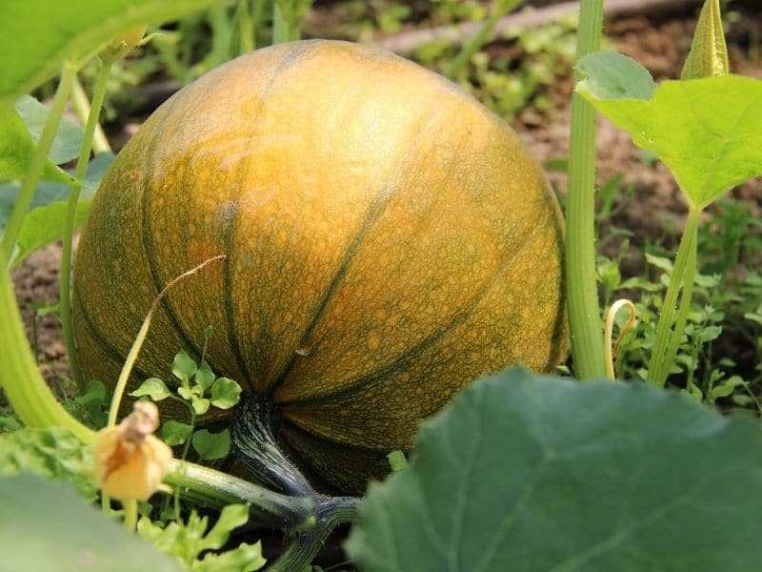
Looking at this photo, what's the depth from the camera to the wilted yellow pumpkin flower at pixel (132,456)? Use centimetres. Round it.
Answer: 78 cm
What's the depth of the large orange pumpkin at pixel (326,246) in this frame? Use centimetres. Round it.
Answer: 99 cm
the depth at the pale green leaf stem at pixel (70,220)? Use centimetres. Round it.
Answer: 106 cm
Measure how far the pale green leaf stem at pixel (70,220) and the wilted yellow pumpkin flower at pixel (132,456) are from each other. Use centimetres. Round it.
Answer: 32 cm
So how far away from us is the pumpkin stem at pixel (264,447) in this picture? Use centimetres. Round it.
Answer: 100 cm
